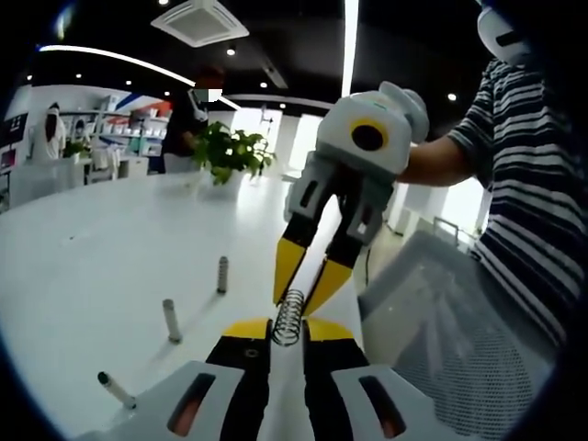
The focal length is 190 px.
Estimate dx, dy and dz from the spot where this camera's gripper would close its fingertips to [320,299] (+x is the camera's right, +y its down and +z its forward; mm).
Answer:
(17, -7, 15)

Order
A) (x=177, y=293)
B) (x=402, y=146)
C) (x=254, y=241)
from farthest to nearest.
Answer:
(x=254, y=241) → (x=177, y=293) → (x=402, y=146)

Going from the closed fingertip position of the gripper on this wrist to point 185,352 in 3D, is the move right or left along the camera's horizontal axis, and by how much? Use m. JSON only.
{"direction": "left", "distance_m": 0.115}

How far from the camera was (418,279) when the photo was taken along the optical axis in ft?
0.820

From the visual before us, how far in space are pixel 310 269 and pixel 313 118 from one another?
5.002 metres

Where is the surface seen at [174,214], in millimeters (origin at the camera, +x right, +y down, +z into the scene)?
(-345, -39, 499)

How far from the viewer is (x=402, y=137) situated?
0.353 feet

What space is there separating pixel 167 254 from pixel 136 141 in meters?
4.107

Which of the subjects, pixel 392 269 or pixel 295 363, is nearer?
pixel 295 363

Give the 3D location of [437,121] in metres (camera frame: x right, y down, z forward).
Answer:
(3.022, -2.183, 2.686)

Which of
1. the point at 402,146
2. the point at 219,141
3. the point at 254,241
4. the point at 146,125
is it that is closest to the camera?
the point at 402,146

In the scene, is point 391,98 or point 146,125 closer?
point 391,98

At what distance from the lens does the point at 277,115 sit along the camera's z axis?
452.2cm

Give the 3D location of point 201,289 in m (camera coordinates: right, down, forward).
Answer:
(-0.132, 0.092, 0.255)

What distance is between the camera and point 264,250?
1.406 ft

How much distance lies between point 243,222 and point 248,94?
5.109 m

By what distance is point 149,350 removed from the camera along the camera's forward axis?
132 millimetres

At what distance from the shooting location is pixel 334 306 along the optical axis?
29.3cm

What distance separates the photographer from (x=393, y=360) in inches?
7.40

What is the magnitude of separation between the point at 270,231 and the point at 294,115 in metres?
4.928

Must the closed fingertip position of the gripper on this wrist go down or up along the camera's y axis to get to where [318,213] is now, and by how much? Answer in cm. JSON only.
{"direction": "up", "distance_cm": 7.0}

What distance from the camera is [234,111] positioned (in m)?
4.685

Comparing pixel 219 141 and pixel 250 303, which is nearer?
pixel 250 303

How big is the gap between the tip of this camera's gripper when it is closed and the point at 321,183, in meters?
0.104

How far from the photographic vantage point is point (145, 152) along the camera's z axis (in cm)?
312.2

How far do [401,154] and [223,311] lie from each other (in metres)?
0.260

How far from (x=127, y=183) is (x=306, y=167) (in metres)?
1.039
